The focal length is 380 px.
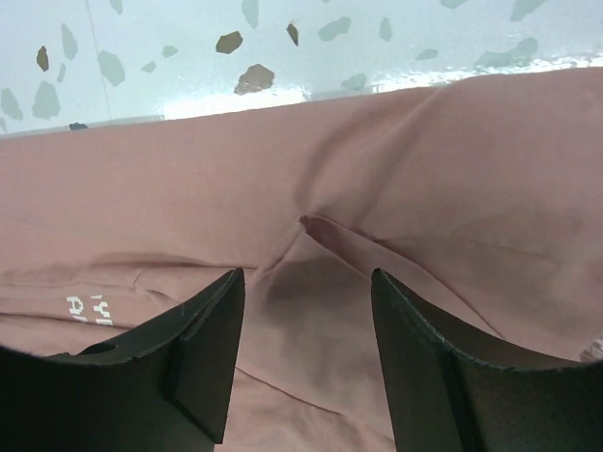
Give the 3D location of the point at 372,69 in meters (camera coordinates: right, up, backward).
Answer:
(0.030, 0.066, -0.160)

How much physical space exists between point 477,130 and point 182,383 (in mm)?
122

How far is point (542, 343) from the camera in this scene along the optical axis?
151mm

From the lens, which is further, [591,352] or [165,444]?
[591,352]

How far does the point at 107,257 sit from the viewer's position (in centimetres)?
23.0

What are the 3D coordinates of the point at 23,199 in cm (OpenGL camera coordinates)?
(-17.5, 1.7, -24.2)

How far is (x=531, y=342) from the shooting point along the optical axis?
5.99 inches

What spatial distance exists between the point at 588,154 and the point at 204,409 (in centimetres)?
14.0

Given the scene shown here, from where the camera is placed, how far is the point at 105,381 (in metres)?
0.050

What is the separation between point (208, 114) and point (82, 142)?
0.249 ft

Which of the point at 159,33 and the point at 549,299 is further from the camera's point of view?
the point at 159,33

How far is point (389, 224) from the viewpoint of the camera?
153 mm

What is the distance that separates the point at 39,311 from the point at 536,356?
0.312m

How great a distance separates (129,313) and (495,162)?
22.5 cm

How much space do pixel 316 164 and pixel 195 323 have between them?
0.087 meters

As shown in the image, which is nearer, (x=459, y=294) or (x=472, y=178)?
(x=472, y=178)

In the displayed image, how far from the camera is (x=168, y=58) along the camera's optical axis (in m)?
0.188

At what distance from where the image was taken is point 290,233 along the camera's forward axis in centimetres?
16.1

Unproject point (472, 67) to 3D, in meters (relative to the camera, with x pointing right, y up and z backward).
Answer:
(0.067, 0.062, -0.148)

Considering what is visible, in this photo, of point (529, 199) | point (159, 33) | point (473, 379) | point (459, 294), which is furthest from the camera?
point (159, 33)

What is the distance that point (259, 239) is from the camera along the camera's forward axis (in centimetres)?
17.3

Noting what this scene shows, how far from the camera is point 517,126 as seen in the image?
12.9 centimetres

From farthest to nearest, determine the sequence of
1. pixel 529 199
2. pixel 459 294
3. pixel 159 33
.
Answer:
pixel 159 33
pixel 459 294
pixel 529 199
